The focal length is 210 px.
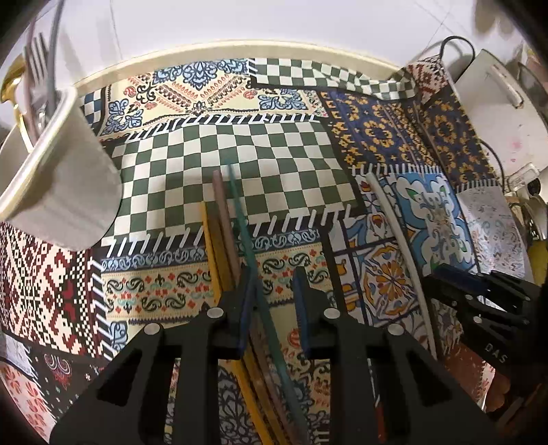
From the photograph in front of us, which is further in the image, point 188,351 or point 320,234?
point 320,234

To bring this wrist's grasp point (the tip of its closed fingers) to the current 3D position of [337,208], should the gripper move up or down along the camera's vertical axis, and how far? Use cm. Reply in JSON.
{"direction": "up", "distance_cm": 4.4}

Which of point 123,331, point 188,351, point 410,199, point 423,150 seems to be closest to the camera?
point 188,351

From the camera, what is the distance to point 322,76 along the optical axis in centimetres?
21.4

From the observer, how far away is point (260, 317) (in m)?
0.123

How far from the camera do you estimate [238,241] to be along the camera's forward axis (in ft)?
0.454

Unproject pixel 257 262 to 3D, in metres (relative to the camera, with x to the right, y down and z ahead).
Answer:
(-0.011, 0.027, 0.136)

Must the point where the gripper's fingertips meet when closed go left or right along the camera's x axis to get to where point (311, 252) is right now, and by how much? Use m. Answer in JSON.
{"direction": "right", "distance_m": 0.026}

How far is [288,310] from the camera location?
0.128 m

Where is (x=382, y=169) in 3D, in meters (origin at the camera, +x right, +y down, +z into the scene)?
(0.107, -0.050, 0.185)

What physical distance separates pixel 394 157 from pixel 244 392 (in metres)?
0.255

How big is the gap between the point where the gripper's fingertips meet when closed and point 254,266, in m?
0.014

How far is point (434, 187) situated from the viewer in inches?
7.81

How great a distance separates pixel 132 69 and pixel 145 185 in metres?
0.154

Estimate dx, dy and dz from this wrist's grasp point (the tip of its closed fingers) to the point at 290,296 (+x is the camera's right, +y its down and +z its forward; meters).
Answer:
(0.011, 0.015, 0.001)

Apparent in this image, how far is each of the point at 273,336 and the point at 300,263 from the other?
2.06 inches

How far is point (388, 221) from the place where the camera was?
16.4 cm

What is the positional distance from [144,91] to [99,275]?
0.189m

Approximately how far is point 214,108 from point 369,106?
0.635ft

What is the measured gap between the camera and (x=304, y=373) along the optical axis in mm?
113

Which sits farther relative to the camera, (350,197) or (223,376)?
(350,197)

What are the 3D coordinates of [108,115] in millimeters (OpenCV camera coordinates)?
(-184, -117, 156)

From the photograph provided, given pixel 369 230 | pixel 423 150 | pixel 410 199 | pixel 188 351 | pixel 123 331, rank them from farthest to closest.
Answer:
pixel 423 150
pixel 410 199
pixel 369 230
pixel 123 331
pixel 188 351

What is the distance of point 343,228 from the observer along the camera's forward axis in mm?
155

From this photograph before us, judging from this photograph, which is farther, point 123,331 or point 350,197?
point 350,197

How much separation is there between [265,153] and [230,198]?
50 mm

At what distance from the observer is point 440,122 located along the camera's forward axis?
188mm
